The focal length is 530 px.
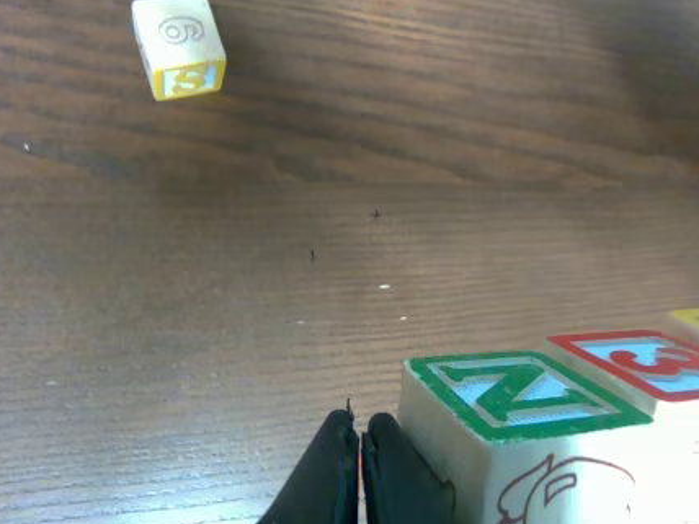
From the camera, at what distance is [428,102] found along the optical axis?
281 mm

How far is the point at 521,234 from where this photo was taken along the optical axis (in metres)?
0.29

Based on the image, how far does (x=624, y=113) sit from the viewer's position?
1.067ft

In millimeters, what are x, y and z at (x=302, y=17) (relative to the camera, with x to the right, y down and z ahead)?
(-23, -124, 265)

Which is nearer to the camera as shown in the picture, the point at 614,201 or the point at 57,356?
the point at 57,356

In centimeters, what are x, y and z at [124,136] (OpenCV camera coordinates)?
(-9.7, -5.4, 23.0)

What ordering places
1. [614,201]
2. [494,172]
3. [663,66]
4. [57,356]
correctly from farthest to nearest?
[663,66] → [614,201] → [494,172] → [57,356]

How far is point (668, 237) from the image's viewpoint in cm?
32.0

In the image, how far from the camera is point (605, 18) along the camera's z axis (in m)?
0.33

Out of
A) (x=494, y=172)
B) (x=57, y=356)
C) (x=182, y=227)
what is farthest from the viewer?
(x=494, y=172)

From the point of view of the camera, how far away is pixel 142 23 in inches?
8.27

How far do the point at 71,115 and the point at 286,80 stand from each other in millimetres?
96

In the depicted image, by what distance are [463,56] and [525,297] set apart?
138 mm

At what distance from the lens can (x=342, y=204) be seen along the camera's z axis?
257 mm

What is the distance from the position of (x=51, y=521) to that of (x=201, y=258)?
0.372ft

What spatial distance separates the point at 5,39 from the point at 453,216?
21.5cm

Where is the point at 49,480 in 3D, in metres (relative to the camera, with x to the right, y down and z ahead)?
(-0.113, 0.082, 0.203)

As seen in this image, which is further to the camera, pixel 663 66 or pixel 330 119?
pixel 663 66

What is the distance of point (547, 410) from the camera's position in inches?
2.90

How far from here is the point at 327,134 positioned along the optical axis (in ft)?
0.85

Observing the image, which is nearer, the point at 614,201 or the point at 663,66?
the point at 614,201

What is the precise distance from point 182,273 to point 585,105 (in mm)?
253
